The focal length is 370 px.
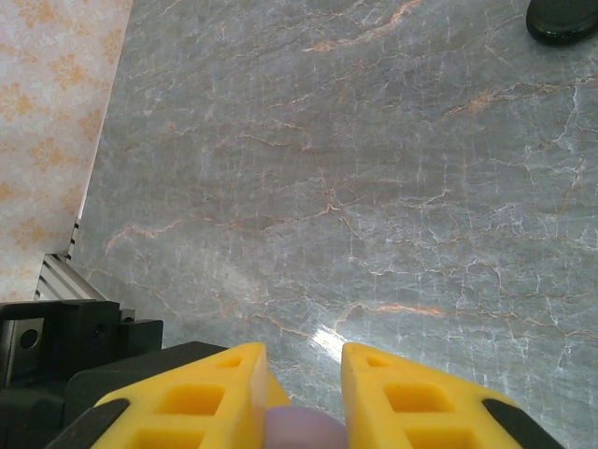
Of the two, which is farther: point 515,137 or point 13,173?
point 13,173

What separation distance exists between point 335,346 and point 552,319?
0.173 metres

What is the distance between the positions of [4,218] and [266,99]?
1.671ft

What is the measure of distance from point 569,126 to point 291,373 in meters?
0.311

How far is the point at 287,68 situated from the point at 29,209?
1.729ft

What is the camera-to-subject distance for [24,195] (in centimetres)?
60.8

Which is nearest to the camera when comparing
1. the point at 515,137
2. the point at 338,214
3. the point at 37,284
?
the point at 515,137

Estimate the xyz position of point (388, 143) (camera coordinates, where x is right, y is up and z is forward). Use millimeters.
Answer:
(75, 69, 322)

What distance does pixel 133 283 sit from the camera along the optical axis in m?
0.514

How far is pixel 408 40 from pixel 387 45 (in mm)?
20

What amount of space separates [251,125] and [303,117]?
0.225 ft

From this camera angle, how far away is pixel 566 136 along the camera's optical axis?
0.251 meters

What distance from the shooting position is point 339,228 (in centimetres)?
34.3

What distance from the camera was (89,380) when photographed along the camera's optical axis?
10.2 cm

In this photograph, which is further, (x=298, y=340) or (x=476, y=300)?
(x=298, y=340)

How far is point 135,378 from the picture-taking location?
0.102 metres

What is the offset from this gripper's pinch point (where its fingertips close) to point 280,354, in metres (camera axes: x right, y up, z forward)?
(-0.023, -0.099, 0.276)

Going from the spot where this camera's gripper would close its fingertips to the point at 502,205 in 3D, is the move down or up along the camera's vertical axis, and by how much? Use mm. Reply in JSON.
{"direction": "up", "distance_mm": 47}

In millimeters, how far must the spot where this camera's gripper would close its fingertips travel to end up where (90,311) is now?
87

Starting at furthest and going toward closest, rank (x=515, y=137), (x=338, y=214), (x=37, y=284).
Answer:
(x=37, y=284)
(x=338, y=214)
(x=515, y=137)

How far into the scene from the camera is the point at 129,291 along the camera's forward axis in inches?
20.34

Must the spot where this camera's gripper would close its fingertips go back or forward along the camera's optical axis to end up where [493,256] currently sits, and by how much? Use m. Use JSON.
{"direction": "forward", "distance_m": 0.178}

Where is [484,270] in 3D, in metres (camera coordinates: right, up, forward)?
(0.137, -0.037, 0.274)

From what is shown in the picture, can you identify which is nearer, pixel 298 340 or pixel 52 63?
pixel 298 340

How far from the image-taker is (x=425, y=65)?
0.308 m

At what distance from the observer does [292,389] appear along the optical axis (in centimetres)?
35.9

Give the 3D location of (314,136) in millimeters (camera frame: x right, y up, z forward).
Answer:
(12, 85, 365)
